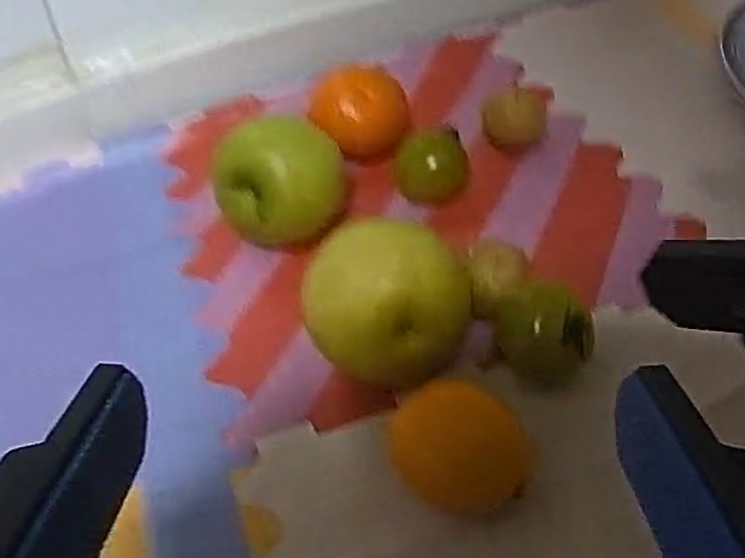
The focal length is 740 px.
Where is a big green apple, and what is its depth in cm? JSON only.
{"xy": [386, 301], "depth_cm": 19.8}
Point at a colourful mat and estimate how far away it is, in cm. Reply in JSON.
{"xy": [4, 301], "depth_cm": 27.4}
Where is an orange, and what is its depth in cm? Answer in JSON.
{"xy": [462, 448], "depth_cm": 17.0}
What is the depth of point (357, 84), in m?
0.31
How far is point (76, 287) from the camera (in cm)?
27.6
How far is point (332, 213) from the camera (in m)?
0.27
